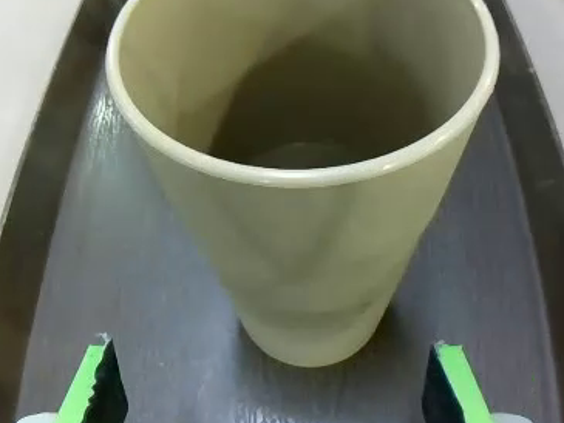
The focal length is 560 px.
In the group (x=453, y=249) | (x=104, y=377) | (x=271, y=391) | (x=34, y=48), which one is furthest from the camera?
(x=34, y=48)

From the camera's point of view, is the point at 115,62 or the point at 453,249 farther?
the point at 453,249

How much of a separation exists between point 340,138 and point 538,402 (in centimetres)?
14.5

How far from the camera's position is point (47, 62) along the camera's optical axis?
1.195 feet

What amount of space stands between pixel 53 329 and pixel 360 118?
176 millimetres

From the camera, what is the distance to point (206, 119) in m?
0.173

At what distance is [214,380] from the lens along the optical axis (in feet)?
0.773

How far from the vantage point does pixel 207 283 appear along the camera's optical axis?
259 millimetres

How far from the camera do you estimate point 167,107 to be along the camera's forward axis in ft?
0.488

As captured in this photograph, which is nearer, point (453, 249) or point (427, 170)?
point (427, 170)

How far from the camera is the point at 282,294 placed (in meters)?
0.149

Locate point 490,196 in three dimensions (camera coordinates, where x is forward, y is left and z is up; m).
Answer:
(0.273, -0.107, 0.007)

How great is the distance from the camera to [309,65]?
0.584ft

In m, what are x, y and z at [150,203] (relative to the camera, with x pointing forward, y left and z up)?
(0.285, 0.068, 0.004)

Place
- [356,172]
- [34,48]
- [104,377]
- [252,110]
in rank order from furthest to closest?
[34,48] > [252,110] > [104,377] > [356,172]

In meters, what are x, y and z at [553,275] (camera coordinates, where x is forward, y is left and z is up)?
(0.243, -0.129, -0.031)

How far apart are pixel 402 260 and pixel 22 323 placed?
0.193 meters

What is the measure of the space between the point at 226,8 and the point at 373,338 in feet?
0.510

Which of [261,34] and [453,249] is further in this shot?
[453,249]

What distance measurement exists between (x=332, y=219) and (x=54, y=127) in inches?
9.67

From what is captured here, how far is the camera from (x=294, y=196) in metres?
0.100

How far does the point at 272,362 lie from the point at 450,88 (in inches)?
5.76

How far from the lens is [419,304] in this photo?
0.811ft
